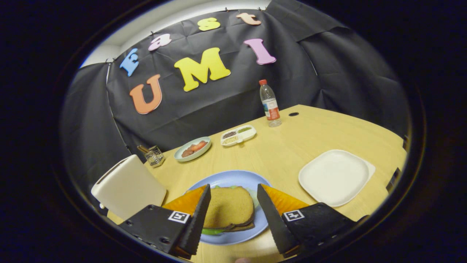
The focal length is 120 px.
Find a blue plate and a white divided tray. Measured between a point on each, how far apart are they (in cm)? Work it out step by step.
Blue plate: at (245, 179), depth ~ 23.8 cm
White divided tray: at (239, 137), depth ~ 51.0 cm
Gap in the image plane ~ 9.6 cm
Depth gap = 51.0 - 23.8 = 27.2 cm
Straight-line distance = sqrt(gap in the image plane**2 + depth gap**2) = sqrt(9.6**2 + 27.2**2) = 28.8 cm
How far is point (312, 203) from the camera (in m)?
0.13
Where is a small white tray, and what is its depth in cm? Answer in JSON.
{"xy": [326, 186], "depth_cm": 14.1}
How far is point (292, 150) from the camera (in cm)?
31.0
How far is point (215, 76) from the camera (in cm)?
73.6
